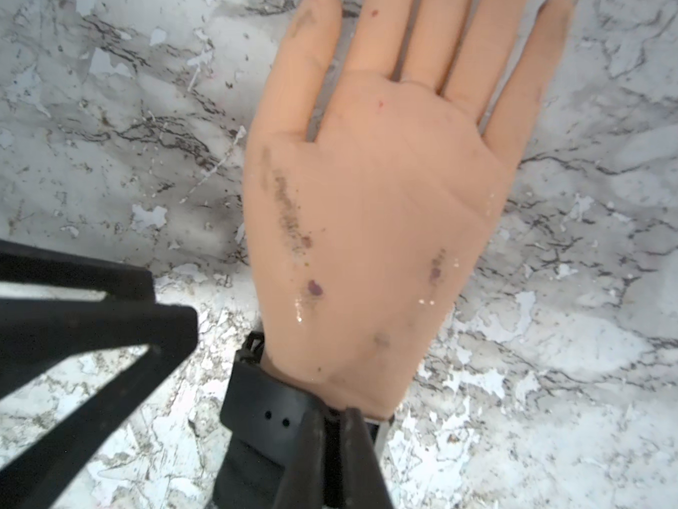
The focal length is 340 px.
Question: Which lies at a shorter distance from the camera: point x=671, y=324 or point x=413, y=283?
Answer: point x=413, y=283

Question: How far does the camera sit from point x=233, y=500, in cm? Number only.
Answer: 11.1

Question: Point x=434, y=186 nearer to the lens than point x=505, y=362? (yes/no)
Answer: yes

Question: If you measured straight from point x=434, y=186 to point x=19, y=102 with a ruler, what would you get, in cm? Number only.
Answer: 17.0

Question: Less than 9.2 cm from the camera: is that where point x=19, y=102 is? (yes/no)
Answer: no

Question: How much distance lies between point x=436, y=396 and point x=671, y=324, point to point, in cm? Number only.
Answer: 10.4

